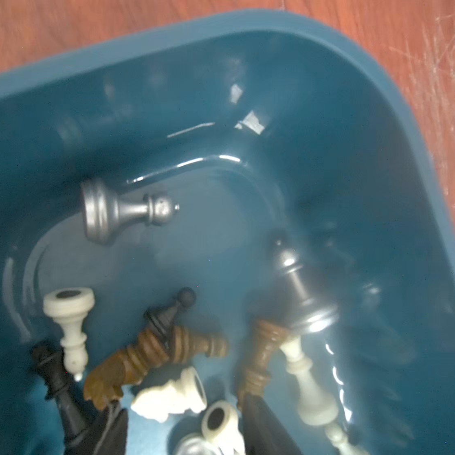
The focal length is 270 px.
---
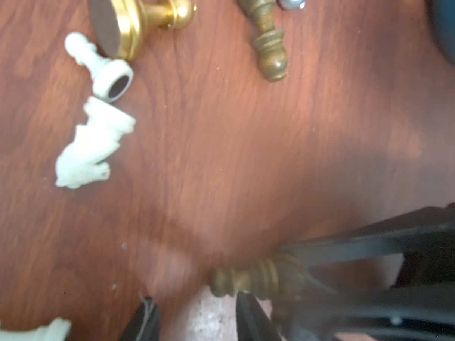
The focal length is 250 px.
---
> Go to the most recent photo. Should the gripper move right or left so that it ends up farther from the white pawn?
right
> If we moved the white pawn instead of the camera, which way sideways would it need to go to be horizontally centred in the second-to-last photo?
right
